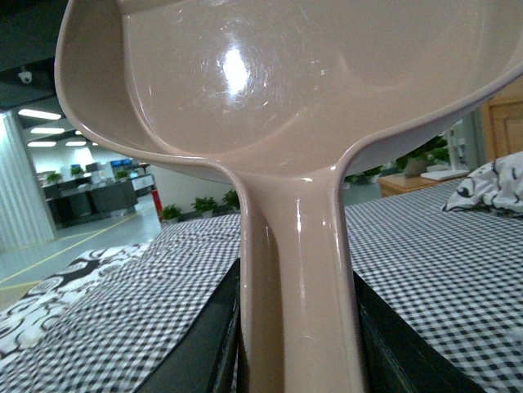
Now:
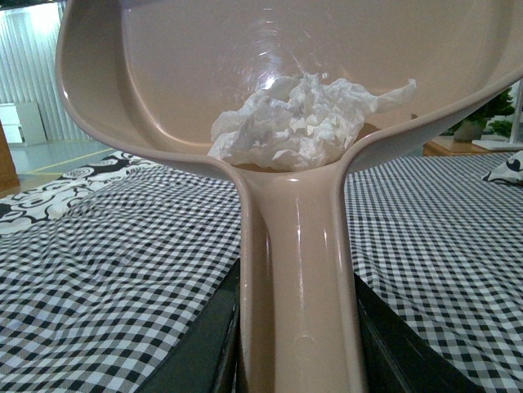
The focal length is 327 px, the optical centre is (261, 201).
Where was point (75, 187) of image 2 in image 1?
[46, 304]
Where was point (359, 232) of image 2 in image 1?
hidden
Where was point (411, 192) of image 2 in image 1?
[384, 236]
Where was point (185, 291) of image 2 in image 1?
out of view
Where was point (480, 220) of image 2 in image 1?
[454, 251]
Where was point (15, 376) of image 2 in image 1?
out of view
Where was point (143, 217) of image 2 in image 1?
[132, 326]
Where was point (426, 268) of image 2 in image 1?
[422, 313]
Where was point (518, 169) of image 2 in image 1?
[468, 195]
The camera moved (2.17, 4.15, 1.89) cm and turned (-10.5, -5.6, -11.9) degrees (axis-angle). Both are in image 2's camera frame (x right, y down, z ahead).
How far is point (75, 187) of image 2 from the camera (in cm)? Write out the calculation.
Match in image 1: (46, 304)
Lens distortion: small
Without the rotation = (46, 304) rotated by (10.5, 5.6, 11.9) degrees = (85, 199)
Disparity in y = 199 - 187 = 12 px
Pixels from centre = 199 - 201 = -2 px
Depth = (focal length * move down - pixels from centre * move ahead) / disparity = (327 * 4.15 - (-2) * 1.89) / 12 = (1357.05 - (-3.78)) / 12 = 1360.83 / 12 = 113.4 cm
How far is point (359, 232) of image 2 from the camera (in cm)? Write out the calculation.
Match in image 1: hidden, so can't triangulate
Depth by eye ≈ 73.4 cm
